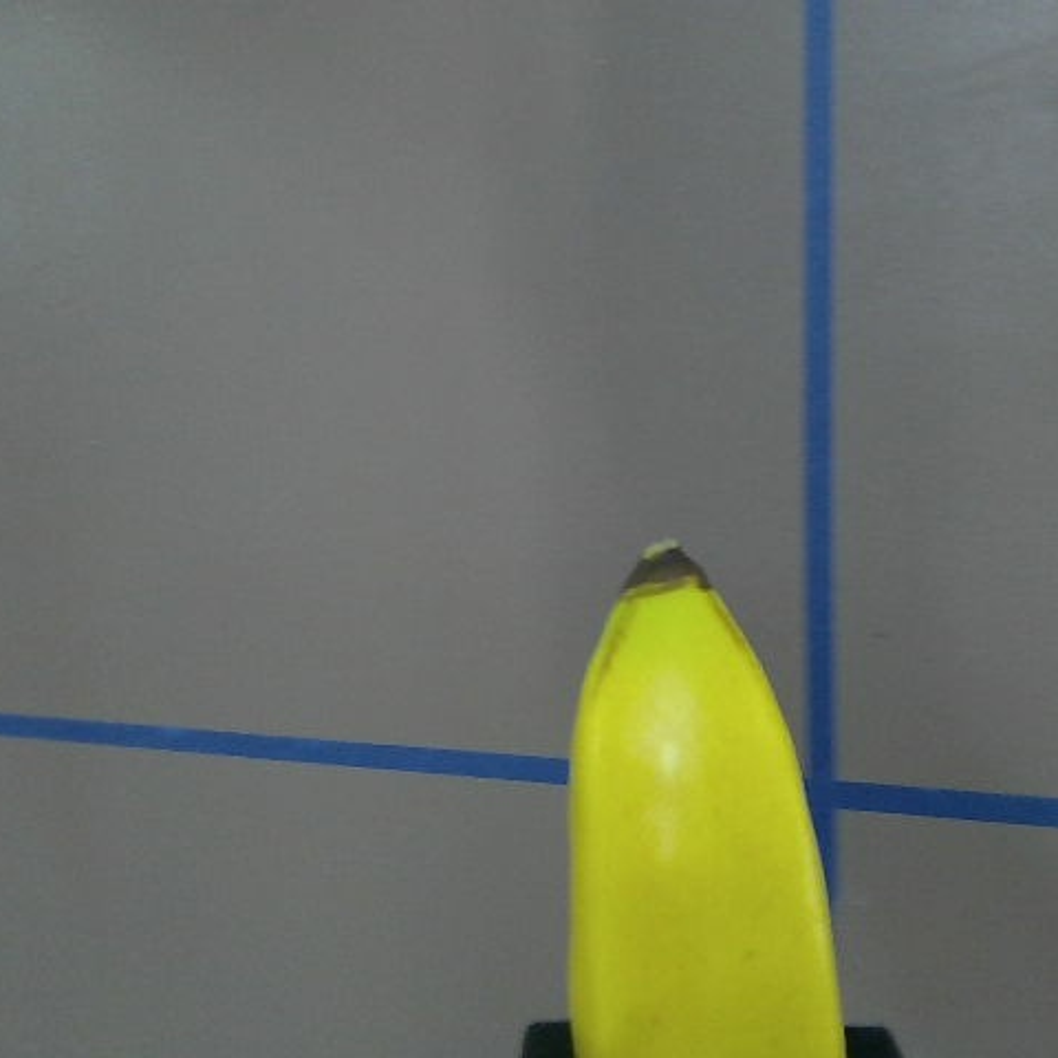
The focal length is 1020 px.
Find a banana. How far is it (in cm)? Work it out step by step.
Position in the image: (699, 909)
Edges: (571, 800), (805, 800)
Apparent span = 805 - 571 = 234 px
Physical span: about 3.4 cm
Distance from the camera = focal length * physical span / apparent span = 1020 * 3.4 / 234 = 14.8 cm
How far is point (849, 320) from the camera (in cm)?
36.0
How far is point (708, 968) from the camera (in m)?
0.134
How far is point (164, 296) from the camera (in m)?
0.431
